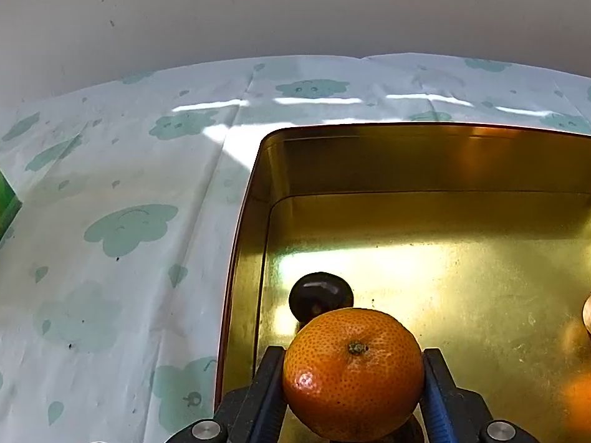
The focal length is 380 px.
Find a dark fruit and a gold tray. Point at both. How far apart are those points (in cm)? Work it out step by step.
Dark fruit: at (320, 292), depth ≈ 16.0 cm
Gold tray: at (482, 236), depth ≈ 21.0 cm
Difference in the image plane ≈ 9.2 cm
Depth difference = 21.0 − 16.0 = 5.0 cm
Straight-line distance = √(difference in the image plane² + depth difference²) = √(9.2² + 5.0²) = 10.5 cm
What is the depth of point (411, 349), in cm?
10.4
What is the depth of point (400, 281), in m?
0.189
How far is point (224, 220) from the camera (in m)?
0.219
